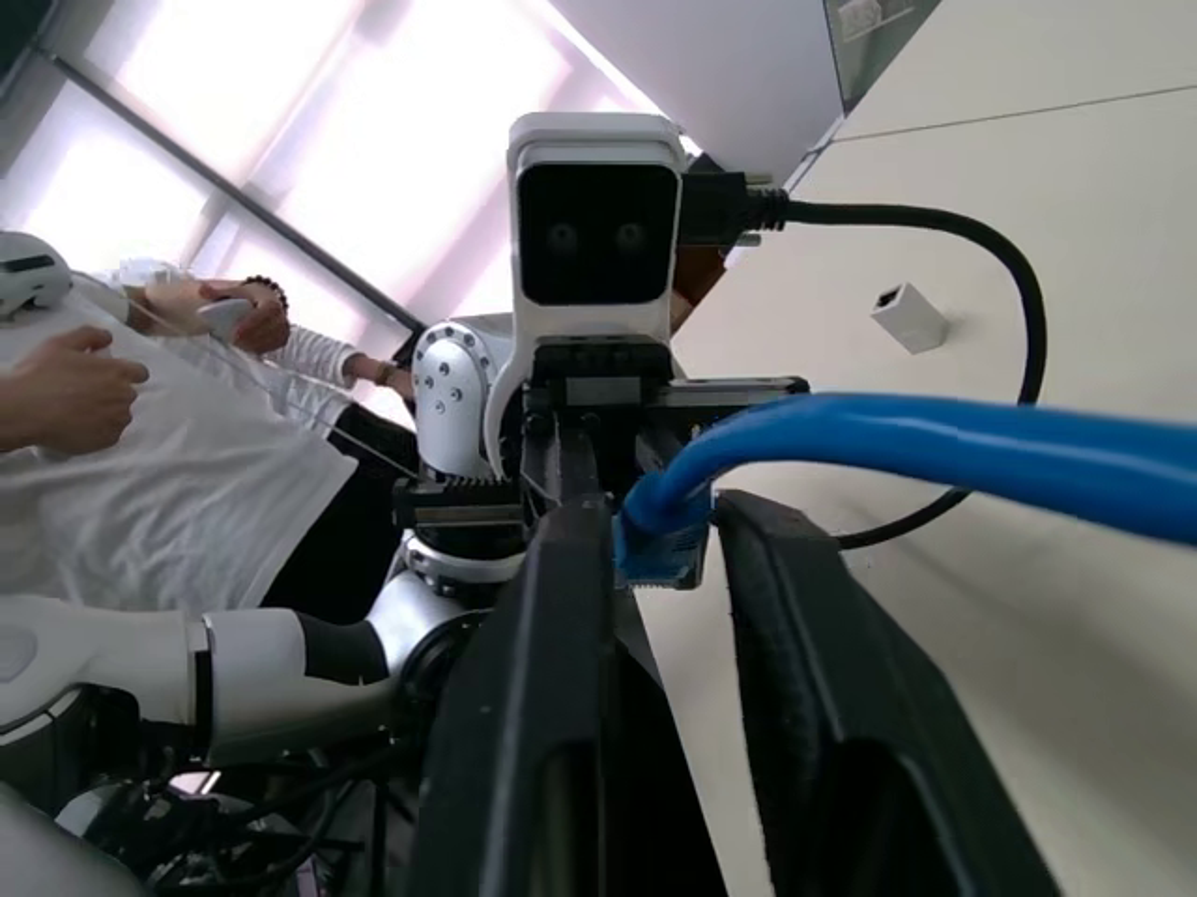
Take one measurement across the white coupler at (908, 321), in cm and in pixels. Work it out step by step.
Actual size ≈ 2.4 cm
Endpoints: (894, 337), (928, 300)
Size in pixels = √((928 − 894)² + (337 − 300)²) = 50 px
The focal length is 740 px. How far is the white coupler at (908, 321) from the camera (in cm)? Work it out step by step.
Depth = focal length × actual size / size in pixels = 740 × 2.4 / 50 = 35.5 cm
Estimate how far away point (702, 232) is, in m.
0.21
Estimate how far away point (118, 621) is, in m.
0.31
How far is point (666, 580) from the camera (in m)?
0.11
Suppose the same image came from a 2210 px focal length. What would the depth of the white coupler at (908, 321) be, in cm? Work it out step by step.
Depth = focal length × actual size / size in pixels = 2210 × 2.4 / 50 = 106.1 cm
